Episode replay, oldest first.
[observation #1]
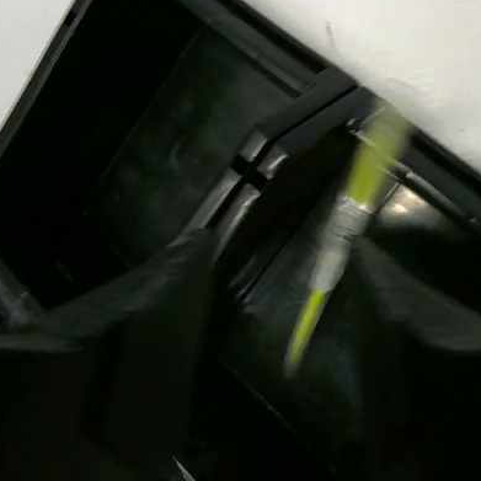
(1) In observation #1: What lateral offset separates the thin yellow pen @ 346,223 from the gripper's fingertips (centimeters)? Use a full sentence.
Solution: Taken left-right from the claw, the thin yellow pen @ 346,223 is located 3.0 centimetres right.
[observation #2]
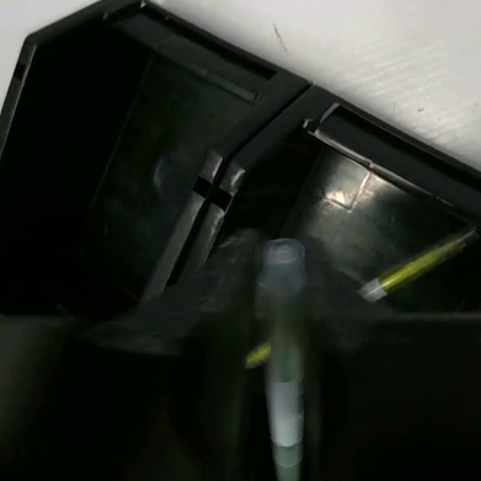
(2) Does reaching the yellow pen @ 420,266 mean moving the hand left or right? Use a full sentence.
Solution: In the photo, the yellow pen @ 420,266 is found to the right of the gripper.
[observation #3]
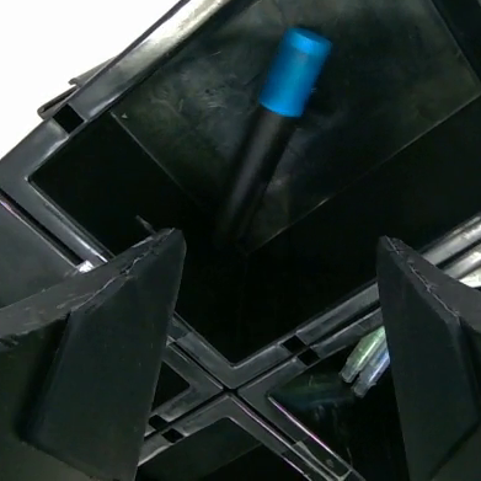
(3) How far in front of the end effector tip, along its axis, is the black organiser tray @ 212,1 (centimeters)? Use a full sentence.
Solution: Ignoring sideways offset, the black organiser tray @ 212,1 is ahead of the fingertips along the approach axis by 4.1 centimetres.
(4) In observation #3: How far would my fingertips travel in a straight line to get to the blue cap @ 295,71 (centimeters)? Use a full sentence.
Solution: The distance from the fingertips to the blue cap @ 295,71 is 8.2 centimetres.
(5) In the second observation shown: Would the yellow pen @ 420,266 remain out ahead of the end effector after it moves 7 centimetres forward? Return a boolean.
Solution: false
